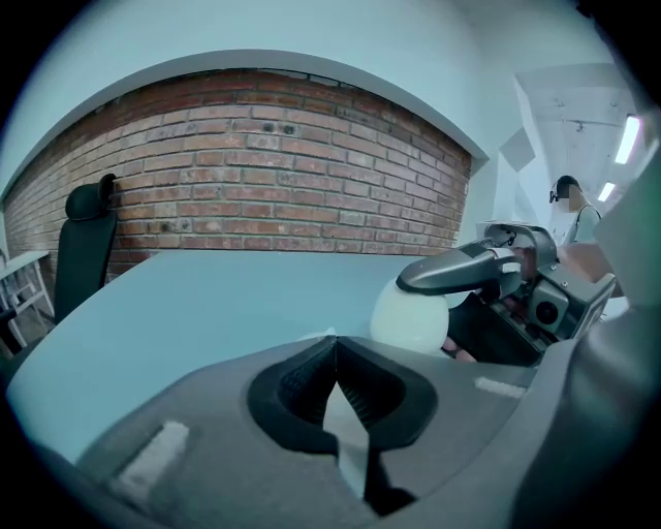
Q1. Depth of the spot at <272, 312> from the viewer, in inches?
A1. The depth is 9.9in.

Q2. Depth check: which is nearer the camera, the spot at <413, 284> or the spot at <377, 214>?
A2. The spot at <413, 284> is closer.

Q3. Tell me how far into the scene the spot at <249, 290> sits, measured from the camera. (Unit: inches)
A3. 11.9in from the camera.

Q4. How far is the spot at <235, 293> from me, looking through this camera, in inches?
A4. Looks like 11.1in.

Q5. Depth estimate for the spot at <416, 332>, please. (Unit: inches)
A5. The depth is 3.8in.

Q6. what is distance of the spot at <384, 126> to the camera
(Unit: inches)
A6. 20.0in from the camera.

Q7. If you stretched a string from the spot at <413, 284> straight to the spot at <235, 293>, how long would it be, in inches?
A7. 12.3in or so.

